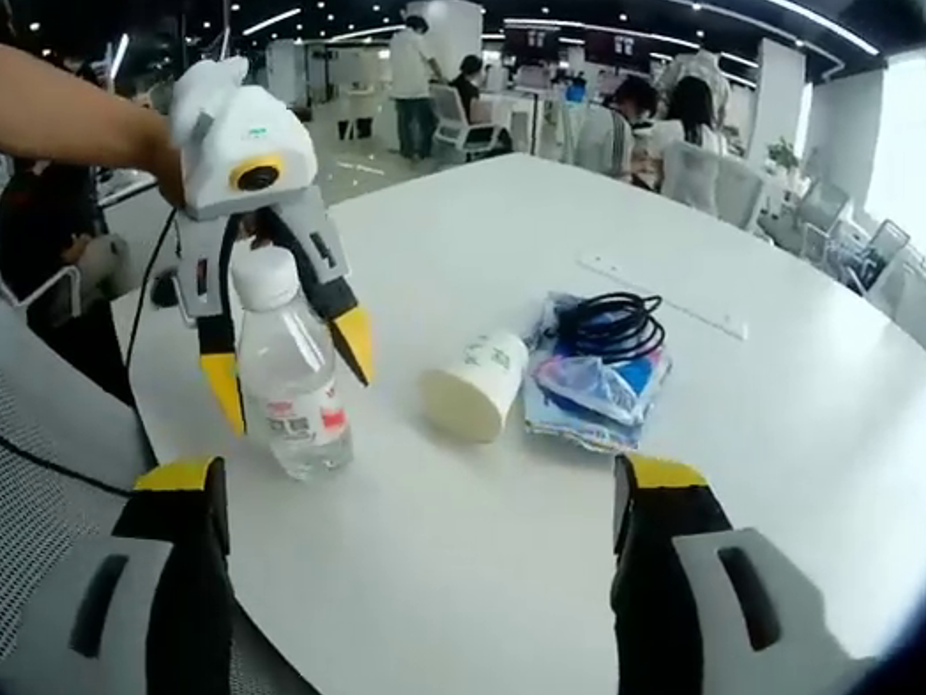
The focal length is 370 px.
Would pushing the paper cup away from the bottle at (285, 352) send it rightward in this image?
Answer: yes
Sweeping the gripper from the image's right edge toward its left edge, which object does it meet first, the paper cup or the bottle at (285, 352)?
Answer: the paper cup
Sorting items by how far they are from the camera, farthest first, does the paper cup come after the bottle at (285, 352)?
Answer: no
